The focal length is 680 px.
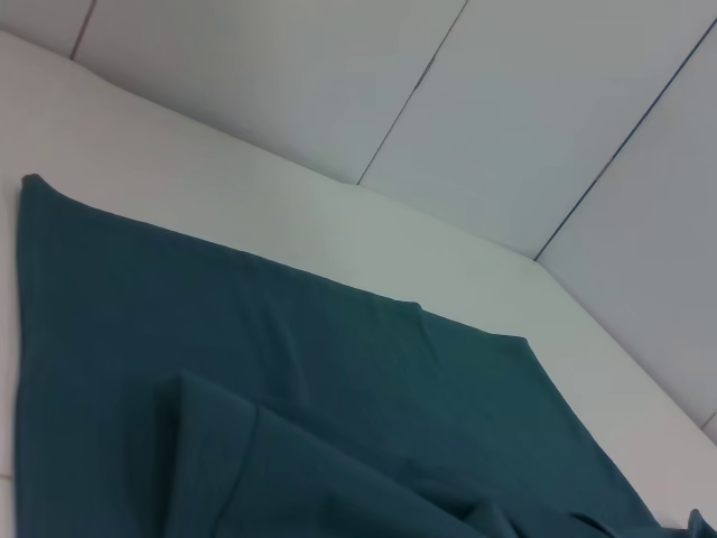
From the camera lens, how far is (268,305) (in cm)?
54.9

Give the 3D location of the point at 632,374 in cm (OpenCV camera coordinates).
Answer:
(38.1, 13.8, 93.3)

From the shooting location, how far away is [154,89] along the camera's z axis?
32.23 inches

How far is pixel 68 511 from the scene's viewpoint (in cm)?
30.4

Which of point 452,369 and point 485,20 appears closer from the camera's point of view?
point 452,369

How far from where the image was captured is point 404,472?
45.4 cm

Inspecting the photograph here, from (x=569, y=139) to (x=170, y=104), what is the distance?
60.2cm

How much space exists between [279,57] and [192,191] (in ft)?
0.891

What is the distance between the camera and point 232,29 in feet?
2.653

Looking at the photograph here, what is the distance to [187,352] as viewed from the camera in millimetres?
441

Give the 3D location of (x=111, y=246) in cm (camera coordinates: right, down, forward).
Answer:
(-17.3, -2.0, 49.6)

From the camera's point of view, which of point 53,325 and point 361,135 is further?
point 361,135

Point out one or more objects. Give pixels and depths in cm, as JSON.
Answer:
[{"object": "shirt", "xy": [280, 370], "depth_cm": 48.0}]

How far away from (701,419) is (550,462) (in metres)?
0.441

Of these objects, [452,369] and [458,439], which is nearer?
[458,439]

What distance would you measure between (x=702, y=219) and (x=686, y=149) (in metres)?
0.118

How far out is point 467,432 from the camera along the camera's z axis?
1.797ft

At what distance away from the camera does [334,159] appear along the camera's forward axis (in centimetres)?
94.5
